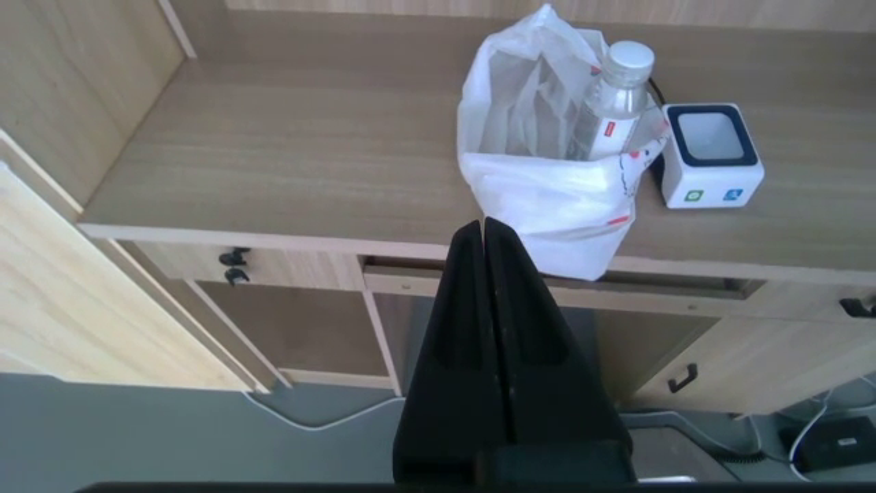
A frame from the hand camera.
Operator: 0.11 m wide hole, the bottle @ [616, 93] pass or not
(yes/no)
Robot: Yes.
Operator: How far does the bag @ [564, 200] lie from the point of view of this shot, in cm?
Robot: ~40.8 cm.
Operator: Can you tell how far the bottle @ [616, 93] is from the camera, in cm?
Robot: ~36.5 cm.
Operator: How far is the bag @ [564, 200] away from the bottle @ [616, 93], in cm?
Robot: ~9.8 cm.
